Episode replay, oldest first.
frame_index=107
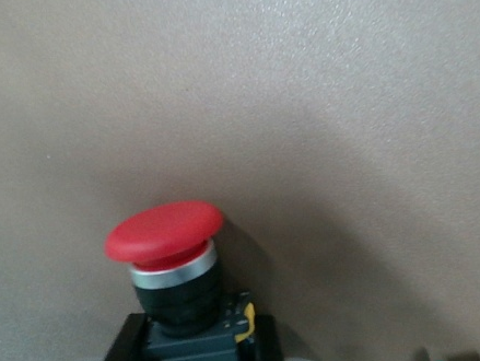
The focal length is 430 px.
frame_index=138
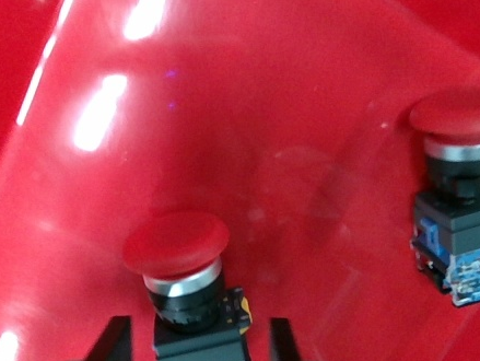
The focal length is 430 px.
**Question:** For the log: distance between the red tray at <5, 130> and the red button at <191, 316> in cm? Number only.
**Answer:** 10

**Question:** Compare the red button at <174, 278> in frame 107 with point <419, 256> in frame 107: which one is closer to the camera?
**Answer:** red button at <174, 278> in frame 107

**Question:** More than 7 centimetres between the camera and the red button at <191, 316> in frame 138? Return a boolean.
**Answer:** True

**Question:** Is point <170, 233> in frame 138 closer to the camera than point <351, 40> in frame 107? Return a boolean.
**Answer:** False

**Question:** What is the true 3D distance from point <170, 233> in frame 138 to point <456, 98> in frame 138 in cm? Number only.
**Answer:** 12

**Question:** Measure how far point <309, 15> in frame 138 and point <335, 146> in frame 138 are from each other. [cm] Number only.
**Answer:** 5

